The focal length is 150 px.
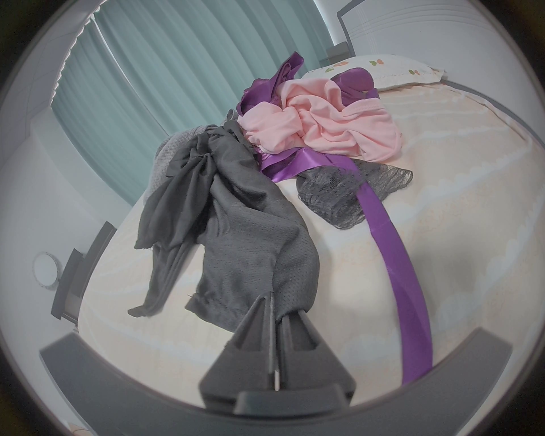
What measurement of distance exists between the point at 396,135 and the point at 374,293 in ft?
0.50

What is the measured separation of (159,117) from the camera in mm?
1051

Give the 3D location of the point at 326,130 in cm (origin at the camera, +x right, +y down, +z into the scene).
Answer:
(6.4, -10.3, 15.3)

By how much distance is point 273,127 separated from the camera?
16.2 cm

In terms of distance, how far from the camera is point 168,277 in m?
0.15

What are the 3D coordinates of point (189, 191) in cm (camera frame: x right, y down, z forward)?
(-10.8, -3.5, 17.5)

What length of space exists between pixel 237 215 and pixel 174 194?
103 millimetres

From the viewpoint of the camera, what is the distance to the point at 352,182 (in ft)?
0.37

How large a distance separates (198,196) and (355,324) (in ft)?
0.68

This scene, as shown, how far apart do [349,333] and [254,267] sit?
8.0 cm

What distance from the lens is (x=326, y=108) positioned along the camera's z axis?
0.14 m

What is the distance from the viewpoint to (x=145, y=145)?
1238 mm

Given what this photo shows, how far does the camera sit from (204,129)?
250mm

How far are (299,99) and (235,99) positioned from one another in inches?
50.62

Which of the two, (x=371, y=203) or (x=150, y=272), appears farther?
(x=150, y=272)

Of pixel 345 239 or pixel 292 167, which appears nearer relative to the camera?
pixel 345 239

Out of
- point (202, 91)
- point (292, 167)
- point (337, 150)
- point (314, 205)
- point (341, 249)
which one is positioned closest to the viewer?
point (341, 249)

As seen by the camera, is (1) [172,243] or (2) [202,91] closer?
(1) [172,243]

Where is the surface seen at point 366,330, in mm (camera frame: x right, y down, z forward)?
(53, 63, 61)

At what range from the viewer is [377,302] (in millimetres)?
67

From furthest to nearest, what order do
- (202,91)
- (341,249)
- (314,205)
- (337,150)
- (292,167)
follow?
(202,91) > (292,167) > (337,150) > (314,205) > (341,249)

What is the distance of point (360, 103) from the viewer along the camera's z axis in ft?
0.37

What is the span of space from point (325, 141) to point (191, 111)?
59.21 inches
